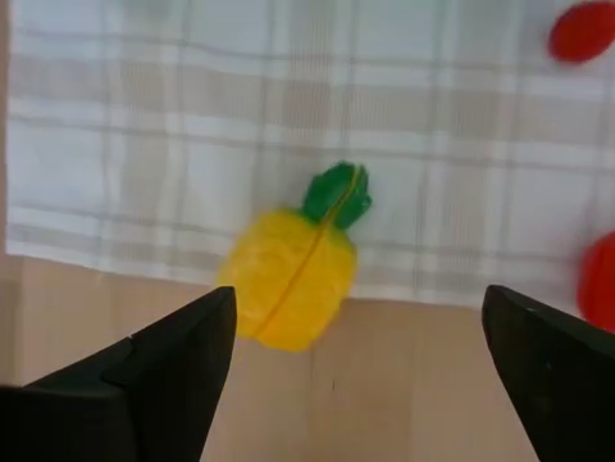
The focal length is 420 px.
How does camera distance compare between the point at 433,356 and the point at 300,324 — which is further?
the point at 433,356

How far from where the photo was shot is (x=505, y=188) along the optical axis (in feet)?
0.577

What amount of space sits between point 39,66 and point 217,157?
9.2 centimetres

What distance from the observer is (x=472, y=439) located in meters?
0.183

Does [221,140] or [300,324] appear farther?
[221,140]

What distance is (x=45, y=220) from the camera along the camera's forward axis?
7.39 inches

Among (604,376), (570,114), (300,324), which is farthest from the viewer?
(570,114)

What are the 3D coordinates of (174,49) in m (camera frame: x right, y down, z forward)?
(-0.058, -0.079, 0.182)

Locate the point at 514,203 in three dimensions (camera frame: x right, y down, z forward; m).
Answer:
(0.088, -0.012, 0.176)

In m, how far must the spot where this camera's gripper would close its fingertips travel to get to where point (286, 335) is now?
0.044

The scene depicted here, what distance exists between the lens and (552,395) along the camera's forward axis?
0.079 m

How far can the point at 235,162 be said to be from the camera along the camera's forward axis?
0.180 metres

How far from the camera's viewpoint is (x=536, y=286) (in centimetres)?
17.7

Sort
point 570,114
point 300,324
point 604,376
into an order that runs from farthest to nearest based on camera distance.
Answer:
point 570,114 > point 300,324 > point 604,376

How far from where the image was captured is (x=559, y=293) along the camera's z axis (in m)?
0.177

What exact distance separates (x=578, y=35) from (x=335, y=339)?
15.8cm

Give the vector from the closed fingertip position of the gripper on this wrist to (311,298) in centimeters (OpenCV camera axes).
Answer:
(-1.0, 0.3, 3.4)

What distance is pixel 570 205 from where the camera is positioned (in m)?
0.175

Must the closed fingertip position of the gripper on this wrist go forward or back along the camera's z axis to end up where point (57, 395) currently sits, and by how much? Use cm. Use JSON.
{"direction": "back", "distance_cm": 5.9}

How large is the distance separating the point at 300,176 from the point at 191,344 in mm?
107

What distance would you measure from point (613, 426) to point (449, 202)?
0.397ft

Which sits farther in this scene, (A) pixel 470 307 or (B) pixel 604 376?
(A) pixel 470 307

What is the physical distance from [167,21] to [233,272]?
0.117 m

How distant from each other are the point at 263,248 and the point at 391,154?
0.072 meters

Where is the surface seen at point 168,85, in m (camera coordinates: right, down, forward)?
(-0.061, -0.064, 0.182)

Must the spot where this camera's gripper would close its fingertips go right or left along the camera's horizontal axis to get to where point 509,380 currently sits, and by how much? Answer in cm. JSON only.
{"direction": "right", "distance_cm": 3.5}

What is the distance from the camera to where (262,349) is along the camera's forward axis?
0.186m
